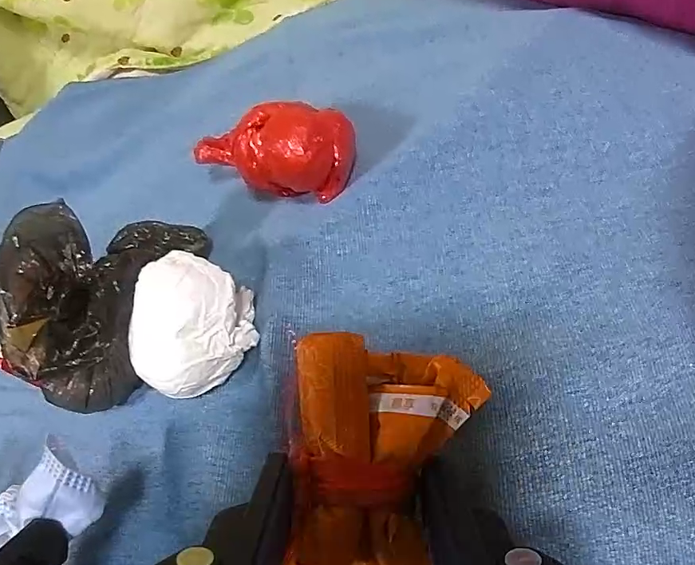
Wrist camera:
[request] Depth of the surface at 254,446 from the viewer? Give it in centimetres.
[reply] 17
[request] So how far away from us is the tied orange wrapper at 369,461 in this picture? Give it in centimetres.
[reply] 11
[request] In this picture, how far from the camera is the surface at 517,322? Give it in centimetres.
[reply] 16
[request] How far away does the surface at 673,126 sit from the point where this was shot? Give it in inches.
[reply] 7
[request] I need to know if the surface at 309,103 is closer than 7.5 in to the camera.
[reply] No.
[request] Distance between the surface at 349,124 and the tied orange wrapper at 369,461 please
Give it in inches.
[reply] 7
